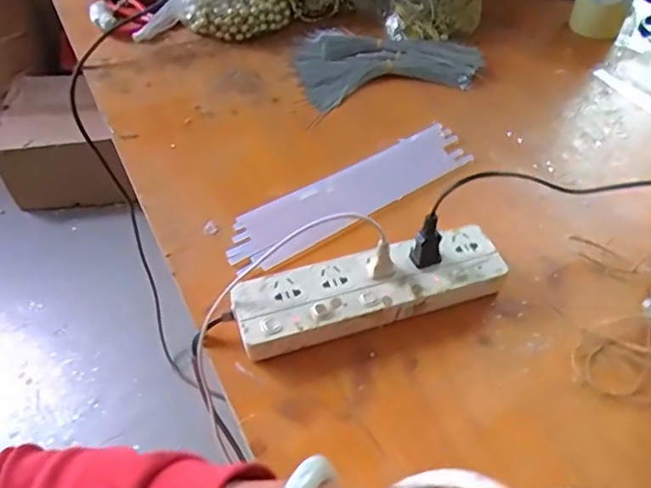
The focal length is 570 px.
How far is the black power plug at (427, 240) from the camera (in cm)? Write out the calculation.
Endpoints: (428, 214), (427, 267)
Actual size ~ 4.7 cm
Apparent size = sqrt((428 - 427)**2 + (267 - 214)**2) = 53 px
Distance = focal length * actual size / apparent size = 570 * 4.7 / 53 = 50.5 cm
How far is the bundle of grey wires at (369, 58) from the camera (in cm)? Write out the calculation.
Endpoints: (299, 83), (478, 51)
Actual size ~ 25.7 cm
Apparent size = sqrt((478 - 299)**2 + (83 - 51)**2) = 182 px
Distance = focal length * actual size / apparent size = 570 * 25.7 / 182 = 80.5 cm
